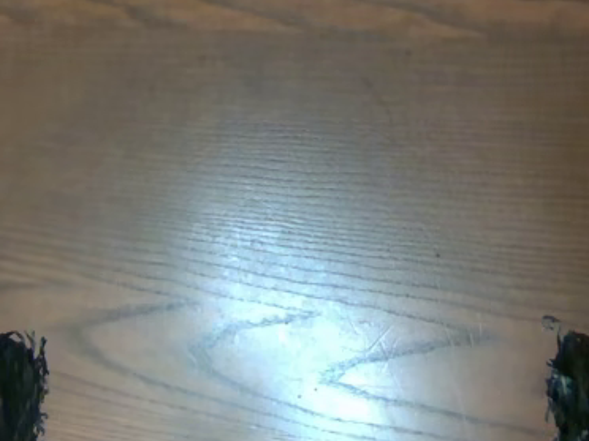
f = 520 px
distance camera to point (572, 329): 32.1 centimetres
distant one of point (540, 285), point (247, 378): point (247, 378)
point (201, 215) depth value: 33.7 centimetres
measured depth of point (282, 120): 31.1 centimetres
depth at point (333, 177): 31.6 centimetres
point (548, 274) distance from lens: 31.3 centimetres
